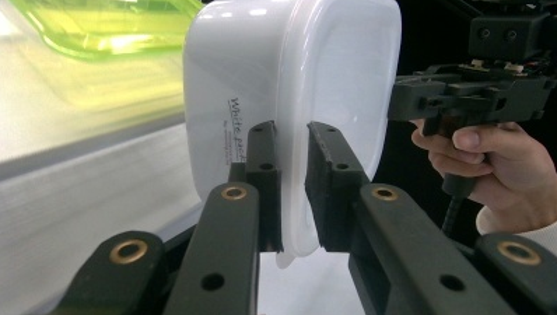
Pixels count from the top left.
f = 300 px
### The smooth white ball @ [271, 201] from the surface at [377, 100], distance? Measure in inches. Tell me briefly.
There isn't a smooth white ball in this view.

### Depth of the surface at [412, 283] from the viewer? Measure in inches. Tell me briefly.
The surface at [412, 283] sits about 2.0 inches away.

### Okay, the surface at [518, 245] versus the surface at [102, 181]: which one's closer to the camera? Tell me briefly.
The surface at [518, 245] sits closer.

